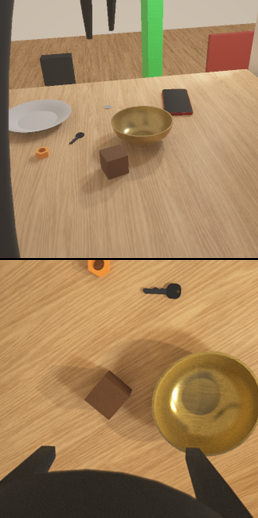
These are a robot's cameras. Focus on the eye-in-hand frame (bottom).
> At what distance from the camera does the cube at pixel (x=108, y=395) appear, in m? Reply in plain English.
Along the camera's viewing axis, the cube at pixel (x=108, y=395) is 0.355 metres out.
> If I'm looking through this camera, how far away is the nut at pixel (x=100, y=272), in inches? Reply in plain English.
In this image, the depth of the nut at pixel (x=100, y=272) is roughly 13.7 inches.
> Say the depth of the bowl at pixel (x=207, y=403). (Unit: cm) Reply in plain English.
Seen from the camera, the bowl at pixel (x=207, y=403) lies at a depth of 38.5 centimetres.
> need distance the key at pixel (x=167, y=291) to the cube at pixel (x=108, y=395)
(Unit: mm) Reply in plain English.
The cube at pixel (x=108, y=395) lies at a distance from the key at pixel (x=167, y=291) of about 156 millimetres.
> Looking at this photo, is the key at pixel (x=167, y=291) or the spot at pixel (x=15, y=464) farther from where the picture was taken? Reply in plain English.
Depth comparison of the key at pixel (x=167, y=291) and the spot at pixel (x=15, y=464): the farther is the spot at pixel (x=15, y=464).
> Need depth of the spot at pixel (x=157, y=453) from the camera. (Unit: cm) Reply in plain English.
In this image, the depth of the spot at pixel (x=157, y=453) is roughly 41.4 centimetres.
